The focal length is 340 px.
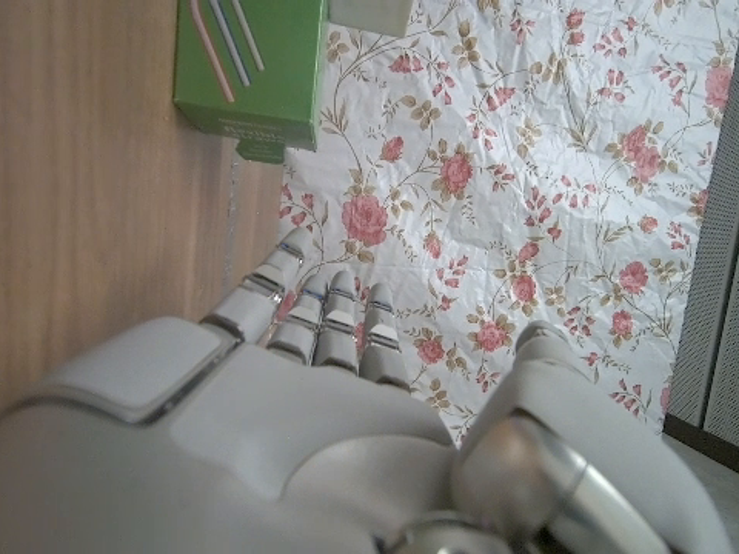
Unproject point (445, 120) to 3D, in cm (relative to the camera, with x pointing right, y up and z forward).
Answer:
(13.1, 24.8, 59.7)

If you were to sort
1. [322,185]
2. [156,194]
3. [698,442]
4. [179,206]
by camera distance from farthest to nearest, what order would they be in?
[698,442], [322,185], [179,206], [156,194]

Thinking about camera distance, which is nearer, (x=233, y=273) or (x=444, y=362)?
(x=233, y=273)

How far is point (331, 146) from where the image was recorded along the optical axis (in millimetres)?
574

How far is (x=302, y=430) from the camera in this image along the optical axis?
64 millimetres

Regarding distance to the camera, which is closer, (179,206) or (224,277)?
(179,206)

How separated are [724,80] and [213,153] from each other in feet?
3.023

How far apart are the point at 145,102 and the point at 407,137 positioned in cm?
48.1

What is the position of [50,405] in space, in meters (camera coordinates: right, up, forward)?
(-0.049, -0.018, 0.052)

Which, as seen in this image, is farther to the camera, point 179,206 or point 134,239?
point 179,206

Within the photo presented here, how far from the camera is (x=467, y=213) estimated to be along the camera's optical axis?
61.4 cm

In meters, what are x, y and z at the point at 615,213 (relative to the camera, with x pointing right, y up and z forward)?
(0.463, 0.110, 0.647)

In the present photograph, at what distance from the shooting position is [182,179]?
20.9 cm

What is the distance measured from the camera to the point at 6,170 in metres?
0.100

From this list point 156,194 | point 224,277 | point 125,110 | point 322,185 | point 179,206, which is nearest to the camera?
point 125,110

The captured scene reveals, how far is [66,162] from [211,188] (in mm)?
137

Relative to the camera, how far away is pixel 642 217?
2.152 ft

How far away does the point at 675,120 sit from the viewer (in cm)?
65.0

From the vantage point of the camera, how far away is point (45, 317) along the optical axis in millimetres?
117

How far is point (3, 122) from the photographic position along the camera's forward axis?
9.8 cm

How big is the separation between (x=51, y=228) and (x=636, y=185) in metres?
0.827

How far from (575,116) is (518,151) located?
0.124 meters

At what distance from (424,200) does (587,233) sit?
0.319m
